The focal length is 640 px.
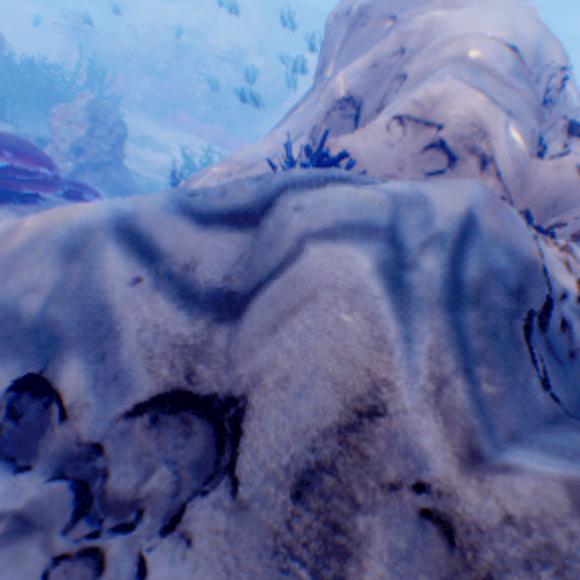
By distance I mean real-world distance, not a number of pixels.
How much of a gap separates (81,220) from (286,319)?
133cm

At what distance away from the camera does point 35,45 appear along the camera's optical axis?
28791 mm

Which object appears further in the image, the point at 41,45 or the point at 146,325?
the point at 41,45

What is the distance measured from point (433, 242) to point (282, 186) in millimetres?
763

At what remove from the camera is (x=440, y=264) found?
244cm

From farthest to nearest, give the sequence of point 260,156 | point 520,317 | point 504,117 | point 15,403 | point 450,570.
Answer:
point 260,156, point 504,117, point 15,403, point 520,317, point 450,570

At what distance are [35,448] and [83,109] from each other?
11.1 m

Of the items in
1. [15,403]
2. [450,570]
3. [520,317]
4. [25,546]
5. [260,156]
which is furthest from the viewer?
[260,156]

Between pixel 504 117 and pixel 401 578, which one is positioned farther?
pixel 504 117

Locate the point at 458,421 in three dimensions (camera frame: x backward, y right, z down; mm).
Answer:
(-2176, 585, 461)

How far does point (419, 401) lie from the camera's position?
220 centimetres

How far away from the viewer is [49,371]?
9.98ft

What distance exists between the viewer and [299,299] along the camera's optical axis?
252 centimetres

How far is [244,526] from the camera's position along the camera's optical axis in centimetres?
234

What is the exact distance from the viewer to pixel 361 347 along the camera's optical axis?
2.29 metres

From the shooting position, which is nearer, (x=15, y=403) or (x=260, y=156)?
(x=15, y=403)

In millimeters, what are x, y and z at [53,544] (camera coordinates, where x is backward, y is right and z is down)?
(-2607, -949, 1036)

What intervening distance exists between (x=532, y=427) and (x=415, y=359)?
517mm

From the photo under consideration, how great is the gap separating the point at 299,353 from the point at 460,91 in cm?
362

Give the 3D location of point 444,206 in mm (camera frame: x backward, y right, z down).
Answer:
(-2611, 632, -333)

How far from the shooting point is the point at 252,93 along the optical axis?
13205 millimetres

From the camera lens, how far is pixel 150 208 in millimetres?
3152

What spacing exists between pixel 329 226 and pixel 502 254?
2.33 ft
